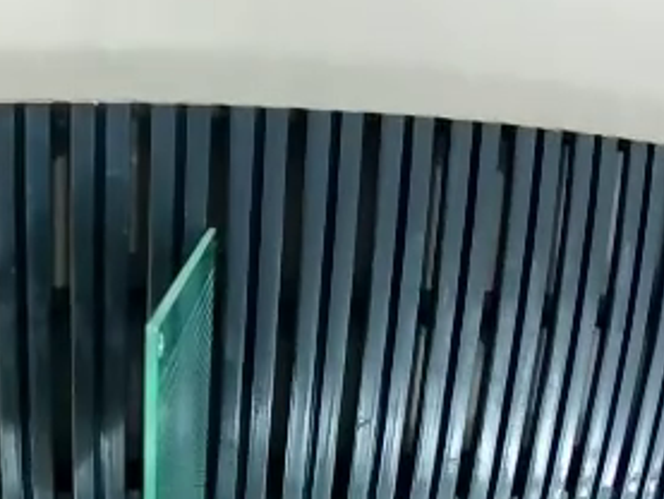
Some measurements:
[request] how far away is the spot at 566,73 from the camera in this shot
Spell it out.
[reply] eight inches
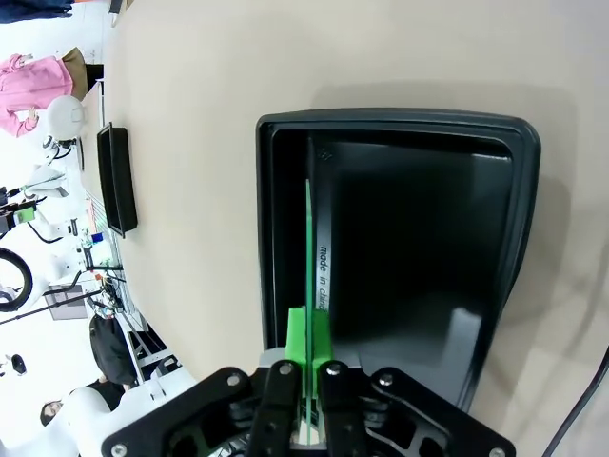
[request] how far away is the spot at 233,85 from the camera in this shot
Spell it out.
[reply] nine inches
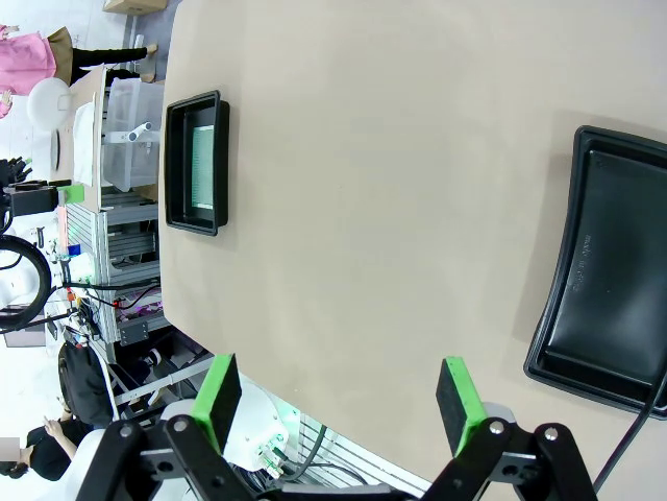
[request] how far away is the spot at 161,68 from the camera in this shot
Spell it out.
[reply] eighty-six inches
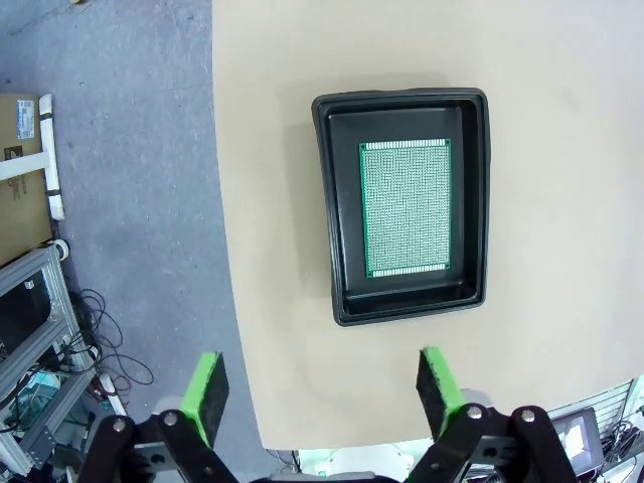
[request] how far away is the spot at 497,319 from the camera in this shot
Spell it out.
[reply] fourteen inches
